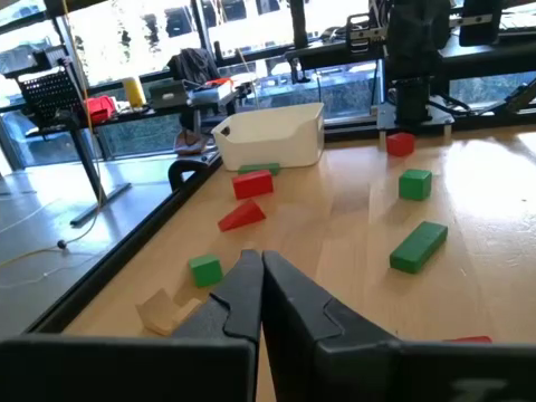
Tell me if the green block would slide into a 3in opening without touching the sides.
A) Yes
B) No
A
